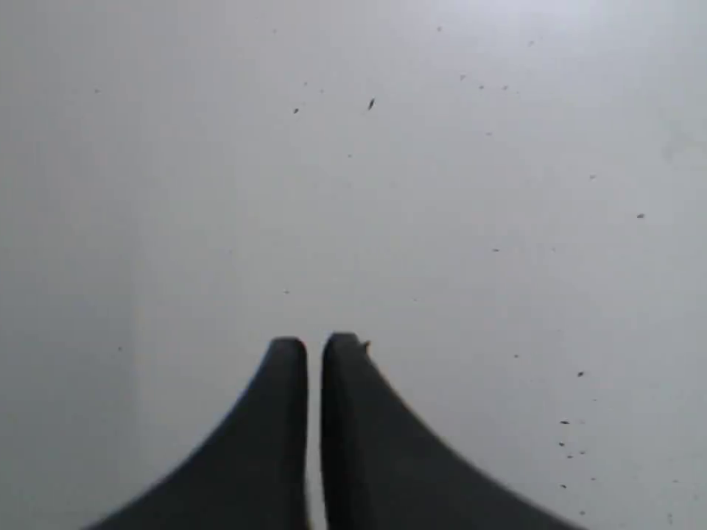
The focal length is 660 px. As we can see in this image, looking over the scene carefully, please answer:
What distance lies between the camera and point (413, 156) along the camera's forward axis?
25.5 centimetres

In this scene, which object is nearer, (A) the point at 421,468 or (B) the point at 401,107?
(A) the point at 421,468

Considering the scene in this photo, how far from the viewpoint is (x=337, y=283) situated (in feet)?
0.836

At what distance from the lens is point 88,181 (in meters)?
0.250

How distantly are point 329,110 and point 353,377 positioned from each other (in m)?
0.170

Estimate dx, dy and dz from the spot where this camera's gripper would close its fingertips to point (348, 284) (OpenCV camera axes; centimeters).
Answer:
(0.6, -1.5, 13.2)

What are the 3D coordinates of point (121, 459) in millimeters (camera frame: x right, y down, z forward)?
(-89, 74, 253)

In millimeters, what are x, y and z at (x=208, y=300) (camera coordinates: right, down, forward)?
(-56, 14, 252)

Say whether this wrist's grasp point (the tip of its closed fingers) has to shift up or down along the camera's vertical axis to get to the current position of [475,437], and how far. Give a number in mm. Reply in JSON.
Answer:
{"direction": "down", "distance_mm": 42}

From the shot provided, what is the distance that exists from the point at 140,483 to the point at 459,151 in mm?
175

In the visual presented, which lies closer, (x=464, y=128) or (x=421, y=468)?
(x=421, y=468)

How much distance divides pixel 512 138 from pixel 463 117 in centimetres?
2.0

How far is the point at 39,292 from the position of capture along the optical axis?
25.0 cm

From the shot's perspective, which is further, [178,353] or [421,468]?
[178,353]

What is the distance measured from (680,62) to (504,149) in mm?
73

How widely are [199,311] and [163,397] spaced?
35 millimetres

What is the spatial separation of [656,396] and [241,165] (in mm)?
178

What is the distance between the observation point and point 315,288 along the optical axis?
254 mm

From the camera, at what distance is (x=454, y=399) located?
25.8cm

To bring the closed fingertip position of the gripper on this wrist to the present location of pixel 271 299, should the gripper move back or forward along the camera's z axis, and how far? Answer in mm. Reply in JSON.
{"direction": "forward", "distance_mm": 131}

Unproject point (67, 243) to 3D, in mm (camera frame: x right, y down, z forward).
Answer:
(-111, -8, 250)

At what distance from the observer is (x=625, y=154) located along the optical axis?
259 millimetres

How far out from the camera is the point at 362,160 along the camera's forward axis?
0.254 metres

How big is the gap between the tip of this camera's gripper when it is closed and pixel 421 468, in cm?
4.9

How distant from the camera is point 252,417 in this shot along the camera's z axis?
87mm
